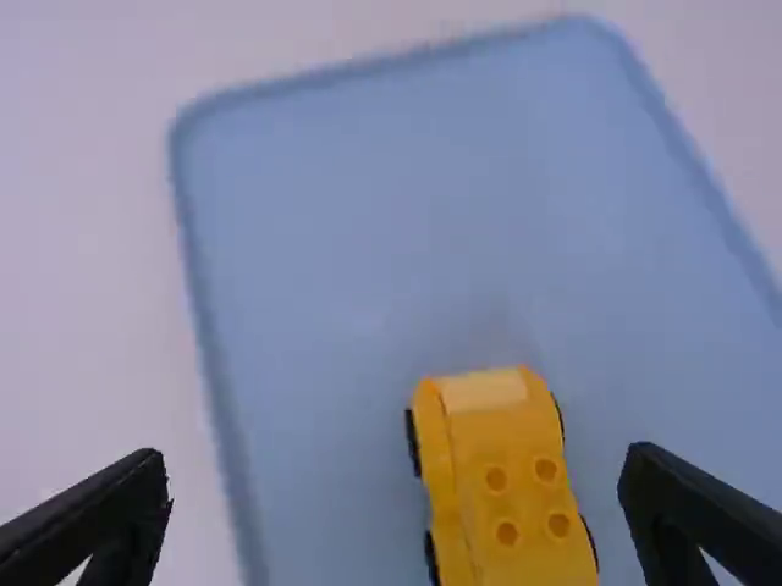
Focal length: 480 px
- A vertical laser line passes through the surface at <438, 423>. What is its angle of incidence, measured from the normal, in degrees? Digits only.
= 44
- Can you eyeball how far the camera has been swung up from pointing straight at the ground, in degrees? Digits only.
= 19
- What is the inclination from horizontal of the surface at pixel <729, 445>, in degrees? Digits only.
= 2
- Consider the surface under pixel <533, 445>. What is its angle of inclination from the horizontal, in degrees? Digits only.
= 7
